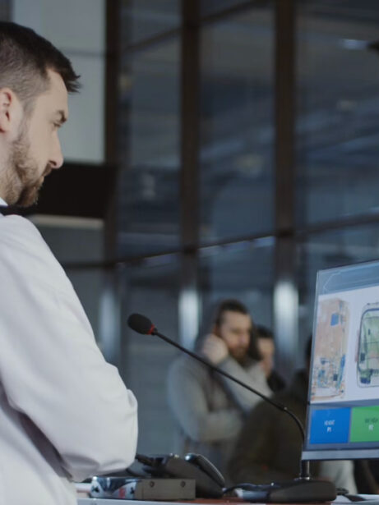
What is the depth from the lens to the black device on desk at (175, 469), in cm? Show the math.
Opposite edges: (136, 455), (224, 493)
Actual size parallel to the image plane ≈ 18.6 cm
Size in the image = sqrt((224 - 136)^2 + (493 - 455)^2) = 96 px
Focal length ≈ 1240 px
Depth = focal length * actual size / size in the image = 1240 * 18.6 / 96 = 240.2 cm
